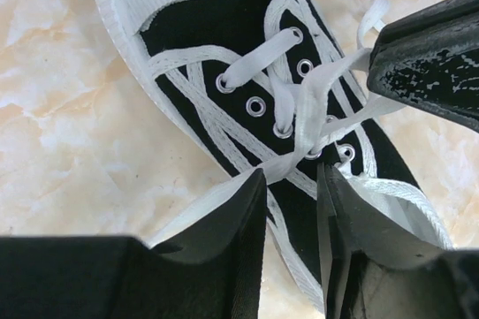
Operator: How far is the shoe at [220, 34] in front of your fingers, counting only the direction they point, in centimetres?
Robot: Approx. 5.4cm.
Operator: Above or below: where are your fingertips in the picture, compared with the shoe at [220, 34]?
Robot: The fingertips appear below the shoe at [220, 34] in the picture.
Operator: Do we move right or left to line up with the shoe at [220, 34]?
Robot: The shoe at [220, 34]? left.
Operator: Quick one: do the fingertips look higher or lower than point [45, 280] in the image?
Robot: The fingertips are higher in the image.
